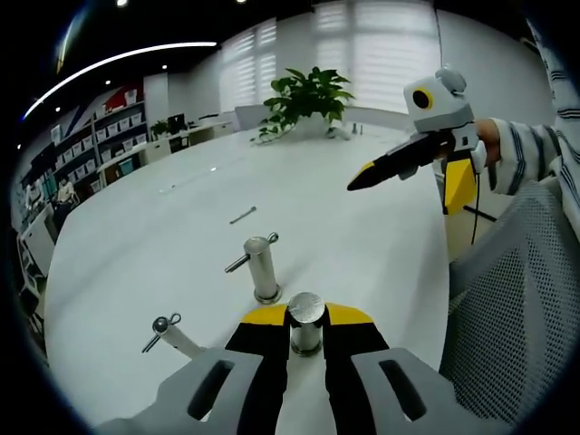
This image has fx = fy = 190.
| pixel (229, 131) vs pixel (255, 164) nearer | pixel (255, 164) |
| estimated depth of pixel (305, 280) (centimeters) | 19.0 |
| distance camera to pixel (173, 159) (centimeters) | 70.6 |
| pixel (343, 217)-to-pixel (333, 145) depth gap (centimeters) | 42.8 |
